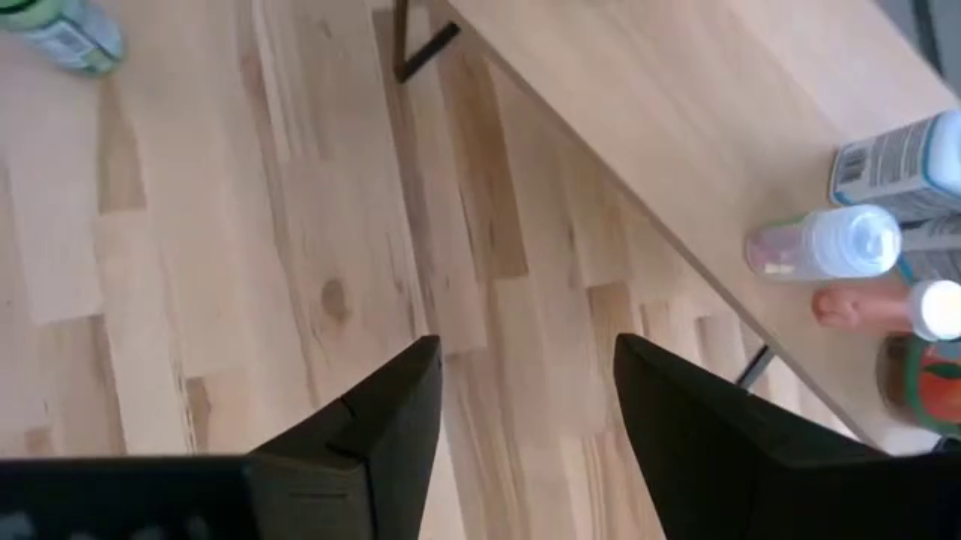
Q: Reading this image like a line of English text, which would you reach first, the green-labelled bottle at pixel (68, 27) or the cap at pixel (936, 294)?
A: The green-labelled bottle.
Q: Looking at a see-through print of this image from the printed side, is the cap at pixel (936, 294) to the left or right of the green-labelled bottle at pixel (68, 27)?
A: Right.
